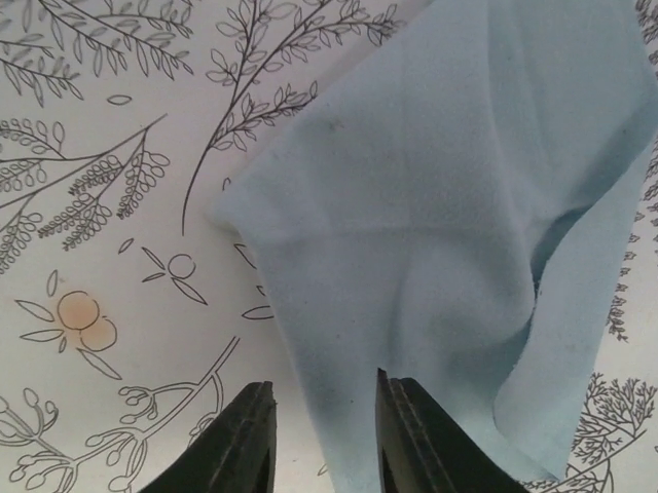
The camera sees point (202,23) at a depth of eleven centimetres.
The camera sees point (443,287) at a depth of eleven centimetres.
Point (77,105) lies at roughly eleven centimetres from the camera.
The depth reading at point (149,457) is twelve centimetres.
